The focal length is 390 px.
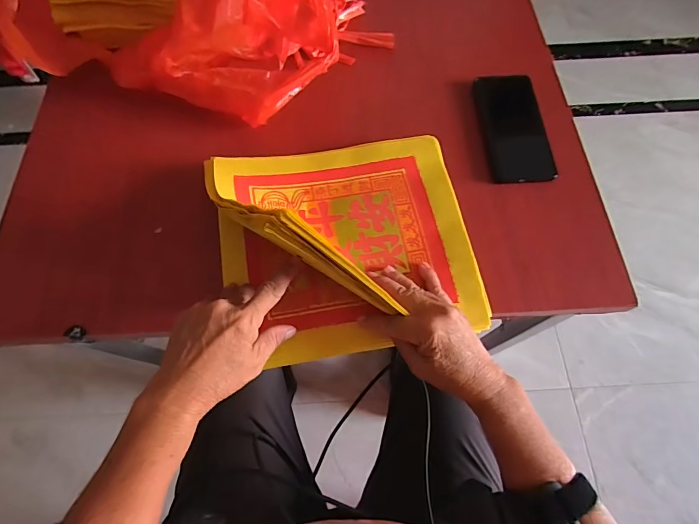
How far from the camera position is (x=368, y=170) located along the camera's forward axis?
447 mm

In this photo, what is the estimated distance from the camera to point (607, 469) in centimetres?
82.7

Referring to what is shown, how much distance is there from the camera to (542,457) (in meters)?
0.306

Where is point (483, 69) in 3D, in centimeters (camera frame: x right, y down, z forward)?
(18.0, -26.0, 52.0)

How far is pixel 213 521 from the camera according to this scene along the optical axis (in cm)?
29.6

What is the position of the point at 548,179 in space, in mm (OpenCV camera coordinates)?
(237, -98, 460)

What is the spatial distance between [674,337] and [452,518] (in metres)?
0.892

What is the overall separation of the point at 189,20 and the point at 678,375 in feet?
3.890

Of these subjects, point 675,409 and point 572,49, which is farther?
point 572,49

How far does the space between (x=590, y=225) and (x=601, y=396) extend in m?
0.647

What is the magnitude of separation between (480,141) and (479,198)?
0.082m

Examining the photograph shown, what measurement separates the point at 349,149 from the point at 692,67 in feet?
4.834

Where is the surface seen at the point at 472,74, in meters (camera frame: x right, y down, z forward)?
(0.164, -0.251, 0.517)

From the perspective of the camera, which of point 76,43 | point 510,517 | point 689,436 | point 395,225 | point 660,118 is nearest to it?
point 510,517

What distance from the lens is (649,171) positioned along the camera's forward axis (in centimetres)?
114.3

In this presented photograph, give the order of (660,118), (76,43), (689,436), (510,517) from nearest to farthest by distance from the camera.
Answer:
(510,517), (76,43), (689,436), (660,118)

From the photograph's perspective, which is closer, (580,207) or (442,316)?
(442,316)

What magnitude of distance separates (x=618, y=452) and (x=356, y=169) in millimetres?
872

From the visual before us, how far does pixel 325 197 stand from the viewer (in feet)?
1.418

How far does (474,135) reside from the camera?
487 mm

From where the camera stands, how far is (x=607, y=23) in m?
1.305

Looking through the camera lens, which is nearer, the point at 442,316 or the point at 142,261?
the point at 442,316

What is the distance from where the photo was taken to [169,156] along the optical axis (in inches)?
19.04
